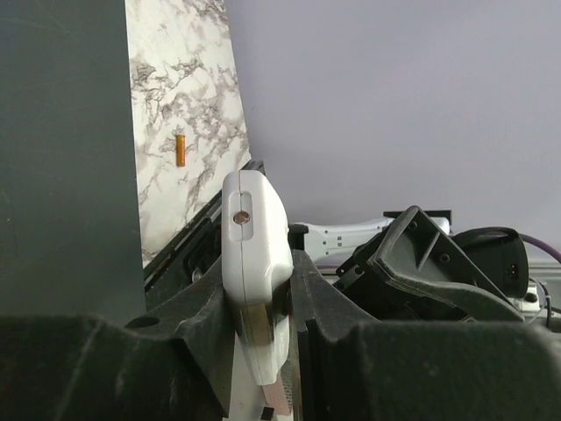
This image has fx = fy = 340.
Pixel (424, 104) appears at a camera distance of 67 centimeters.
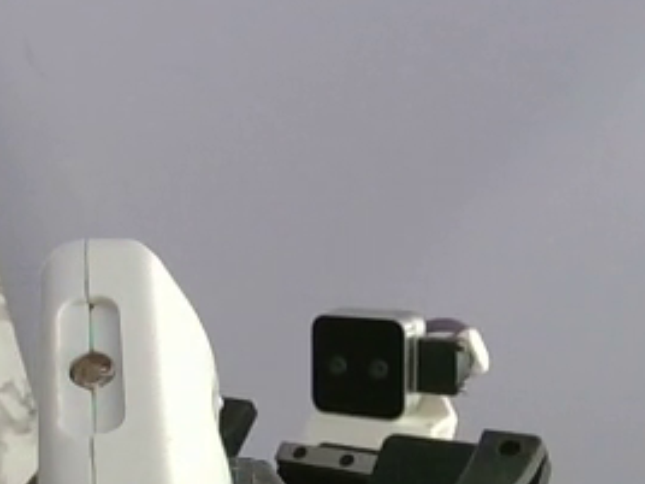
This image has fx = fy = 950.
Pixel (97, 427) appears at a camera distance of 10 centimeters.
